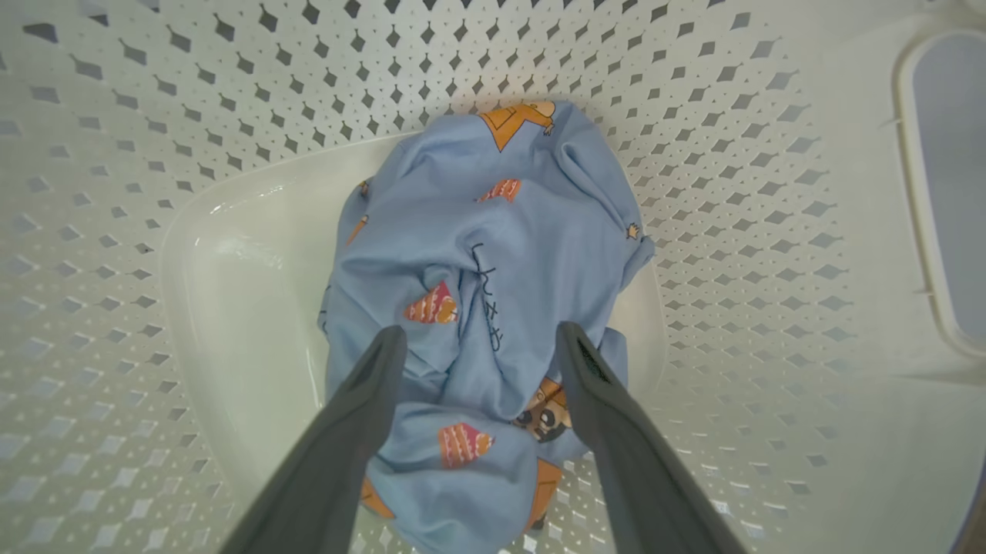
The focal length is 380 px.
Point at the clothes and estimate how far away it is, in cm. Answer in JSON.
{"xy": [494, 253], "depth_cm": 13.6}
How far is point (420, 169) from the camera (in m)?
0.14
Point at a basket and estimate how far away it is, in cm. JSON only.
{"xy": [154, 115], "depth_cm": 10.9}
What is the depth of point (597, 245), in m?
0.15
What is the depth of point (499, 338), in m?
0.13
